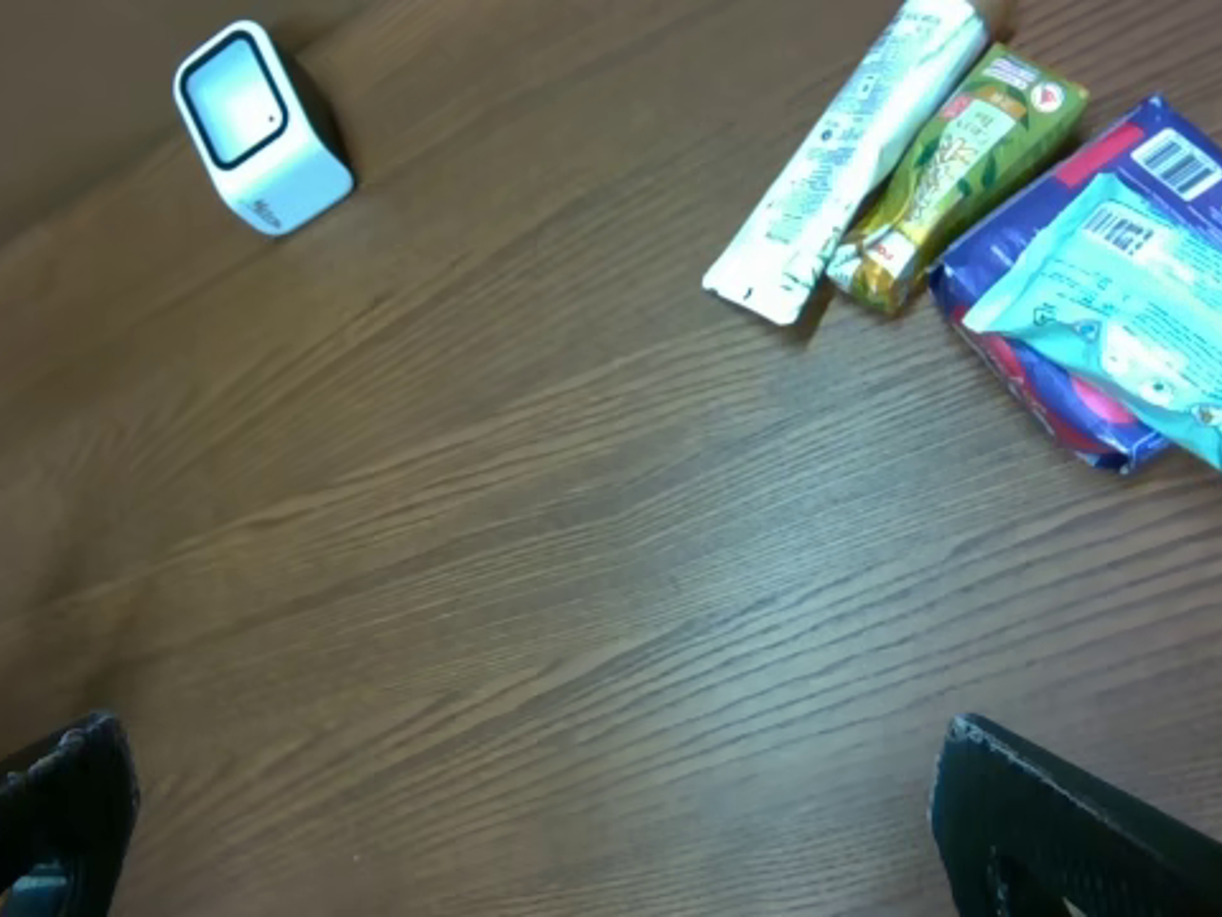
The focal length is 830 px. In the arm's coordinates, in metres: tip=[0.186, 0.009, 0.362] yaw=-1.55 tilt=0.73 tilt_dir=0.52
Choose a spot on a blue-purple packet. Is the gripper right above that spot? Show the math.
Blue-purple packet: at (1157, 151)
Spot straight below the gripper: (815, 655)
Offset right in the image: about 0.162 m
Offset up in the image: about 0.222 m
Image right, in the arm's axes = (cos(yaw), sin(yaw)) = (cos(-1.55), sin(-1.55)) = (0.021, -1.000)
Image up, in the arm's axes = (-sin(yaw), cos(yaw)) = (1.000, 0.021)
Move = offset right * image right + offset up * image up = 0.162 * (0.021, -1.000) + 0.222 * (1.000, 0.021) = (0.225, -0.157) m
Target = tip + move = (0.186, 0.009) + (0.225, -0.157) = (0.411, -0.148) m
Distance to move = sqrt(0.225^2 + (-0.157)^2) = 0.274 m
Lined up (within 0.02 m)? 0.274 >= 0.02, so no
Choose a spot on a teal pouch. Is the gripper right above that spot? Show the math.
Teal pouch: at (1207, 345)
Spot straight below the gripper: (815, 655)
Offset right in the image: about 0.163 m
Offset up in the image: about 0.126 m
Image right, in the arm's axes = (cos(yaw), sin(yaw)) = (cos(-1.55), sin(-1.55)) = (0.021, -1.000)
Image up, in the arm's axes = (-sin(yaw), cos(yaw)) = (1.000, 0.021)
Move = offset right * image right + offset up * image up = 0.163 * (0.021, -1.000) + 0.126 * (1.000, 0.021) = (0.129, -0.160) m
Target = tip + move = (0.186, 0.009) + (0.129, -0.160) = (0.315, -0.151) m
Distance to move = sqrt(0.129^2 + (-0.160)^2) = 0.206 m
Lined up (within 0.02 m)? 0.206 >= 0.02, so no
